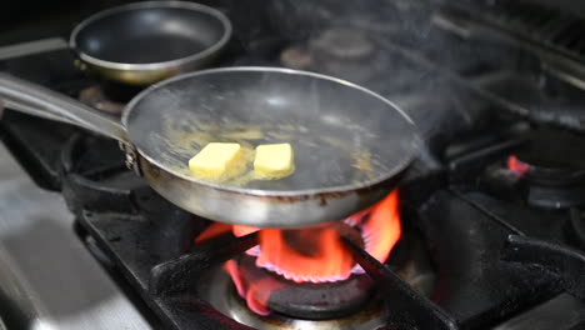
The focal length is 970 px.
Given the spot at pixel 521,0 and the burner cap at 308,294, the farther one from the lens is the spot at pixel 521,0.
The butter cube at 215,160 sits 780 millimeters from the camera.
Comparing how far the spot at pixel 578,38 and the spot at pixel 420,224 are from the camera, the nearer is the spot at pixel 420,224.
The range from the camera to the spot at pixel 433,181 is 867 millimeters.
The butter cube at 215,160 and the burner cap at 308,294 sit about 131 millimeters from each other.
